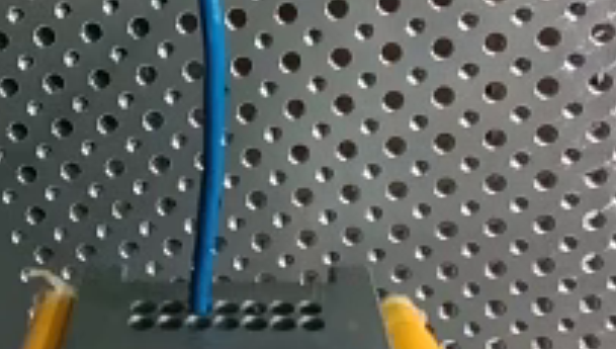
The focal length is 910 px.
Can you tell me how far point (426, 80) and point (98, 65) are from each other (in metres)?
0.135

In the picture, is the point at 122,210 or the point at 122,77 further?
the point at 122,210

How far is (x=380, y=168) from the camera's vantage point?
1.284ft

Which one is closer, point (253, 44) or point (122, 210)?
point (253, 44)

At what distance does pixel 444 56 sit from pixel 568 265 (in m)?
0.109

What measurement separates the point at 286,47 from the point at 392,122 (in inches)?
2.15

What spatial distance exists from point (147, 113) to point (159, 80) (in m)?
0.016

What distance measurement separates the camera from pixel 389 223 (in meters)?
0.401

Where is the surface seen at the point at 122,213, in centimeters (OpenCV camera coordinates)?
(-8.3, 1.8, 40.2)

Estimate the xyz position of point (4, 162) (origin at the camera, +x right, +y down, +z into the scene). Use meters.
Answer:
(-0.133, -0.005, 0.391)

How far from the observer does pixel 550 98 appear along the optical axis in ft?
1.246

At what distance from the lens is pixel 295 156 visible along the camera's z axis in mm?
393

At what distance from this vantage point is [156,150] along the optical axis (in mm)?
388

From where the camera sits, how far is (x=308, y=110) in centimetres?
38.1

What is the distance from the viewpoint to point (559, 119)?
1.256ft

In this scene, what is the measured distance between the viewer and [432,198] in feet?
1.301

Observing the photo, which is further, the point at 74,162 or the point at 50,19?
the point at 74,162

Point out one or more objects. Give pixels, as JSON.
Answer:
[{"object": "dark connector block", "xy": [223, 344]}, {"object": "blue cable", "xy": [213, 74]}]
